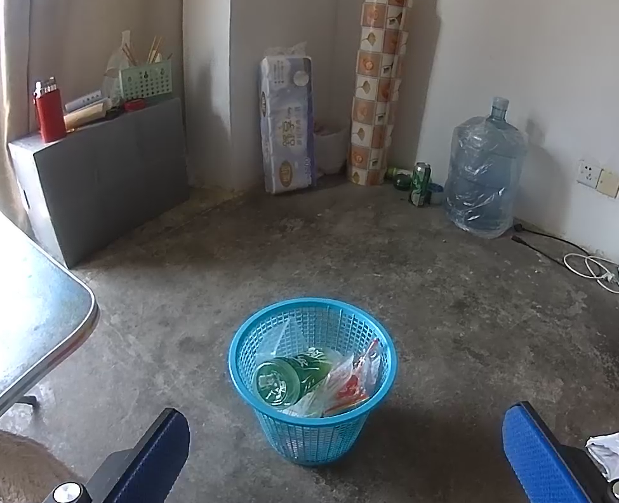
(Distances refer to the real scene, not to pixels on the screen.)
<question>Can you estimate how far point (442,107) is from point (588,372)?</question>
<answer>about 1.14 m</answer>
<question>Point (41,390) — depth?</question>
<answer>about 0.72 m</answer>
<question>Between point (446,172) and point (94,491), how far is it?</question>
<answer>about 1.67 m</answer>
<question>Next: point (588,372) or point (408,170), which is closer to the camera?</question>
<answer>point (588,372)</answer>
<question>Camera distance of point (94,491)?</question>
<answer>about 0.07 m</answer>
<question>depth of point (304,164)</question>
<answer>about 1.49 m</answer>
